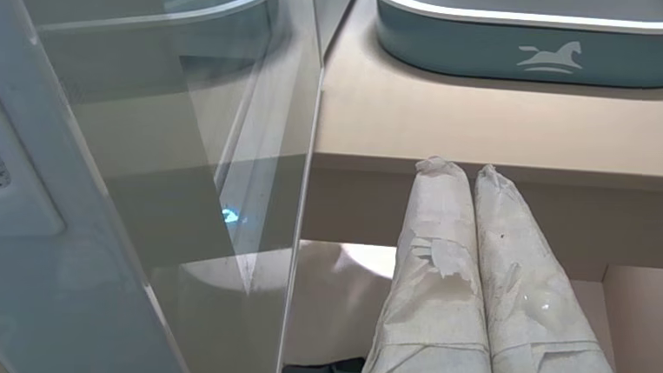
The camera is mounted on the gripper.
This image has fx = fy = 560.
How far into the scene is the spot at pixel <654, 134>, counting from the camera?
I'd estimate 0.418 m.
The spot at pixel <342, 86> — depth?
The camera is 0.507 m from the spot at pixel <342, 86>.
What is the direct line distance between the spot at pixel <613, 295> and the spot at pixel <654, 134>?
Around 0.516 m.
